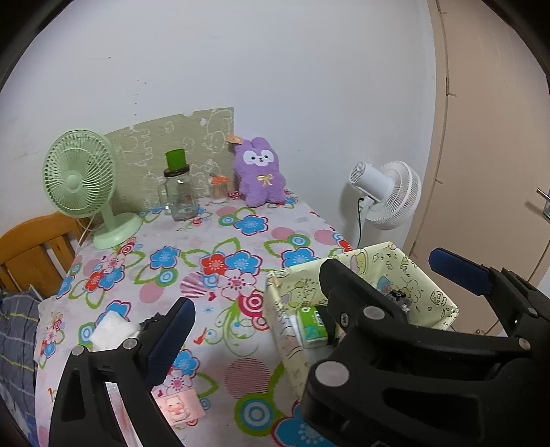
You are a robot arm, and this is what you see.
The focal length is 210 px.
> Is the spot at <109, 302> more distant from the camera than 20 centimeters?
Yes
